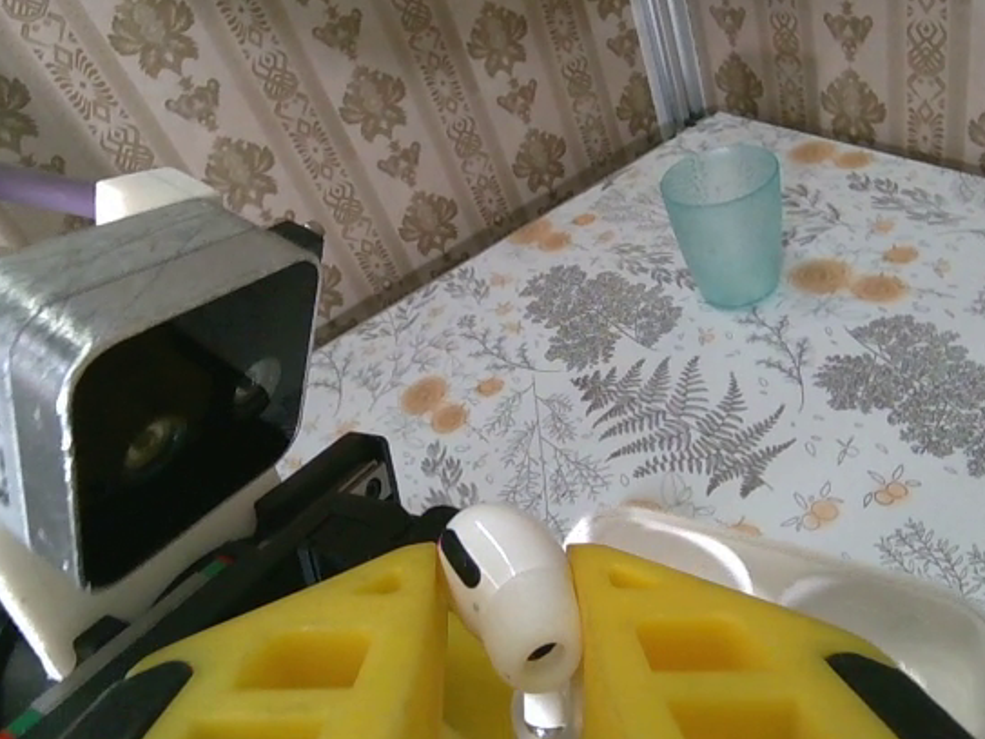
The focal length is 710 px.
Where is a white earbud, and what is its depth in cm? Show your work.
Pixel: (505, 567)
Edge pixels: (485, 506), (546, 690)
Apparent span = √((546 - 485)² + (690 - 506)²) = 194 px
True span ≈ 2.1 cm
Distance = focal length · true span / apparent span = 710 · 2.1 / 194 = 7.7 cm
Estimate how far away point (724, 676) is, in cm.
6.1
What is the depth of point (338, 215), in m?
0.706
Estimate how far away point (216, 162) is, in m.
0.637
